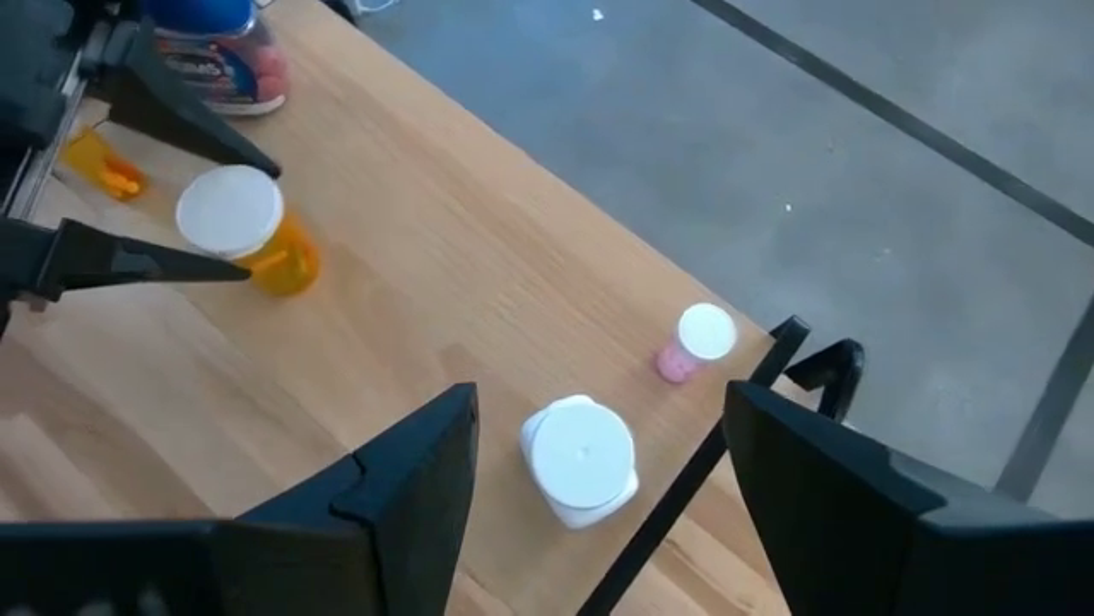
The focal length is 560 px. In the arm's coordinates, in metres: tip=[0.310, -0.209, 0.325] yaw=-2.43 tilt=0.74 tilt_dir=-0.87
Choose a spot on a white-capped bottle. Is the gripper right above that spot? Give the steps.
White-capped bottle: pixel (582, 454)
Where the gripper would land: (584, 464)
Gap right in the picture ~ -0.001 m
Gap up in the picture ~ 0.003 m
Picture right, in the arm's axes = (cos(yaw), sin(yaw)) = (cos(-2.43), sin(-2.43)) = (-0.757, -0.653)
Picture up, in the arm's axes = (-sin(yaw), cos(yaw)) = (0.653, -0.757)
Move = gap right * picture right + gap up * picture up = -0.001 * (-0.757, -0.653) + 0.003 * (0.653, -0.757) = (0.003, -0.002) m
Target = tip + move = (0.310, -0.209) + (0.003, -0.002) = (0.313, -0.211) m
Distance to move = sqrt(0.003**2 + (-0.002)**2) = 0.004 m
Lined up (within 0.02 m)? 0.004 < 0.02, so yes
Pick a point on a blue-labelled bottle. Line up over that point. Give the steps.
Blue-labelled bottle: pixel (216, 62)
Where the gripper would land: (584, 464)
Gap right in the picture ~ -0.199 m
Gap up in the picture ~ 0.214 m
Picture right, in the arm's axes = (cos(yaw), sin(yaw)) = (cos(-2.43), sin(-2.43)) = (-0.757, -0.653)
Picture up, in the arm's axes = (-sin(yaw), cos(yaw)) = (0.653, -0.757)
Move = gap right * picture right + gap up * picture up = -0.199 * (-0.757, -0.653) + 0.214 * (0.653, -0.757) = (0.290, -0.032) m
Target = tip + move = (0.310, -0.209) + (0.290, -0.032) = (0.600, -0.241) m
Distance to move = sqrt(0.290**2 + (-0.032)**2) = 0.292 m
Lined up to begin with (within 0.02 m)? 0.292 >= 0.02, so no
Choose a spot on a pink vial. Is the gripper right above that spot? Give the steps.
Pink vial: pixel (694, 343)
Where the gripper would land: (584, 464)
Gap right in the picture ~ 0.050 m
Gap up in the picture ~ 0.055 m
Picture right, in the arm's axes = (cos(yaw), sin(yaw)) = (cos(-2.43), sin(-2.43)) = (-0.757, -0.653)
Picture up, in the arm's axes = (-sin(yaw), cos(yaw)) = (0.653, -0.757)
Move = gap right * picture right + gap up * picture up = 0.050 * (-0.757, -0.653) + 0.055 * (0.653, -0.757) = (-0.002, -0.074) m
Target = tip + move = (0.310, -0.209) + (-0.002, -0.074) = (0.308, -0.283) m
Distance to move = sqrt((-0.002)**2 + (-0.074)**2) = 0.074 m
Lined up (within 0.02 m)? 0.074 >= 0.02, so no
